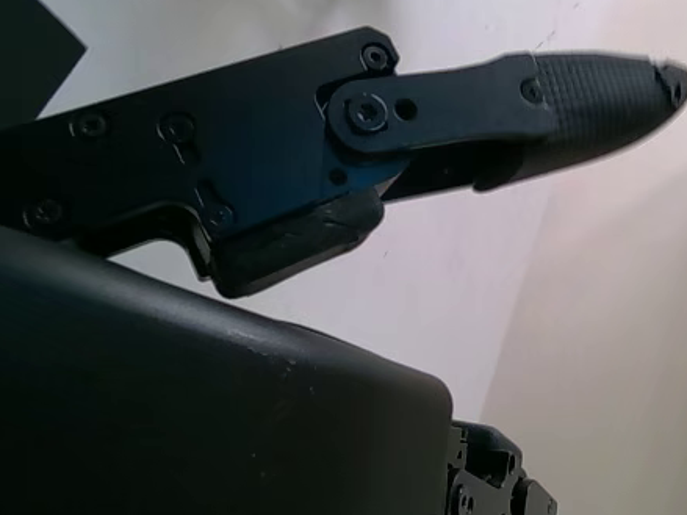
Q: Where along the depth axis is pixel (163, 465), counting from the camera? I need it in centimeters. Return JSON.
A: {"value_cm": 6.0}
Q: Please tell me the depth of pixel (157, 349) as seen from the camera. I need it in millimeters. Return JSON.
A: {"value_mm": 60}
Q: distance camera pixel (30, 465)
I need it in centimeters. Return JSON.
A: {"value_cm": 5.3}
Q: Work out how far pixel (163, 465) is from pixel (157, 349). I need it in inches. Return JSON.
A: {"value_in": 0.4}
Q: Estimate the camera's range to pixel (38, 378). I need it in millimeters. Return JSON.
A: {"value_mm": 54}
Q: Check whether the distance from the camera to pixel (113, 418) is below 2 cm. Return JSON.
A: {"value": false}
